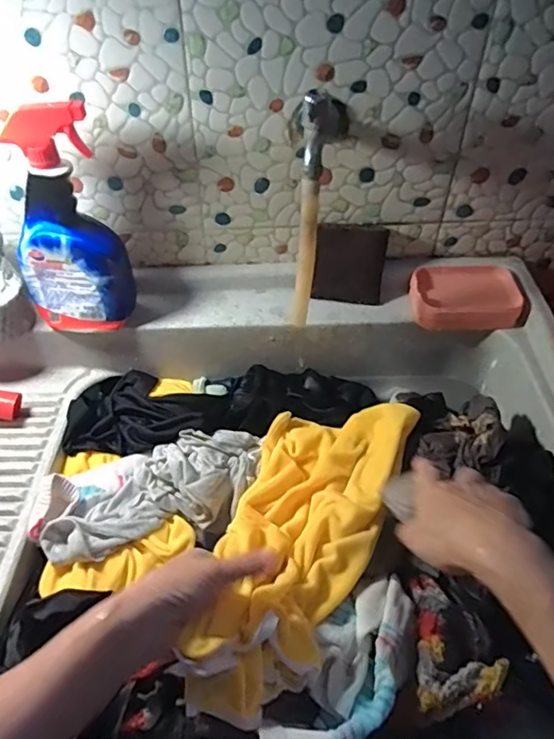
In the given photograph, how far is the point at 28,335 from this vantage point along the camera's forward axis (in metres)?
0.71

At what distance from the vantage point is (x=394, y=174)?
65.1cm

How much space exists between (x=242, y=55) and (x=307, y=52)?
6.5cm

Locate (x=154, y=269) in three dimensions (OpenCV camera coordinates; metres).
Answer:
(-0.169, -0.137, 0.741)

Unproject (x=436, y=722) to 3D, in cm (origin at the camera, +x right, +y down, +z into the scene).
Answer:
(12.7, 28.6, 46.8)

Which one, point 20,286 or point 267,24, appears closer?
point 267,24

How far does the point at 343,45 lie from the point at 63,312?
1.437ft

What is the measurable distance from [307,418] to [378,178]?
0.996 ft

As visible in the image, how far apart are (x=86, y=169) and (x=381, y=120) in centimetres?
34.3

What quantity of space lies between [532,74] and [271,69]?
268mm

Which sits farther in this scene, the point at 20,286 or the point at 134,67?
the point at 20,286

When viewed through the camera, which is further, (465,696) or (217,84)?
(217,84)

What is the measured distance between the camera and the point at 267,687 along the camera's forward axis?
0.46 m

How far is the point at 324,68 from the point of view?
55.9 cm

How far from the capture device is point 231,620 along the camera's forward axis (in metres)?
0.46

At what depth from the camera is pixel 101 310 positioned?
670mm

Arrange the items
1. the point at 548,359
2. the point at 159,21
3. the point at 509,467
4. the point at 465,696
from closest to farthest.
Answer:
1. the point at 465,696
2. the point at 159,21
3. the point at 509,467
4. the point at 548,359

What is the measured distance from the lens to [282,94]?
57.8 cm

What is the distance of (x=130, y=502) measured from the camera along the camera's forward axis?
61.9cm

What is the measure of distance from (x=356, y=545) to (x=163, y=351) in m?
0.35

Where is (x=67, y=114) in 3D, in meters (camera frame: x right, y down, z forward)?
(-0.205, -0.249, 0.518)

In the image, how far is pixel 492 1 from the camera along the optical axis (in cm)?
52.1

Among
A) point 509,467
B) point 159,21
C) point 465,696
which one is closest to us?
point 465,696
